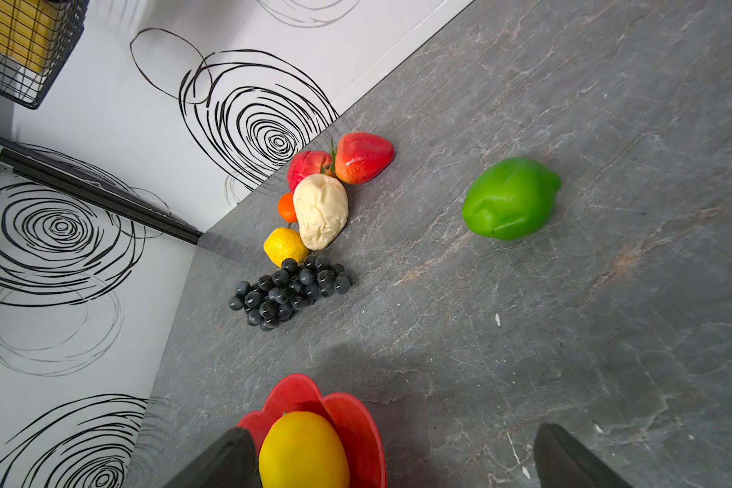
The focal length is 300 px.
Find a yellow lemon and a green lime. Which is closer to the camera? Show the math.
Yellow lemon: pixel (302, 456), depth: about 22.5 cm
Green lime: pixel (509, 203), depth: about 20.3 cm
Compare the depths: 20.3 < 22.5
Closer to the camera: green lime
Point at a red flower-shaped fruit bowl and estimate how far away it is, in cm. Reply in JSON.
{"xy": [296, 394], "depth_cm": 27.2}
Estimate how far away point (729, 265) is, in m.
0.16
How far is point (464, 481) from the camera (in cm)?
20.2
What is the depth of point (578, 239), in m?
0.21
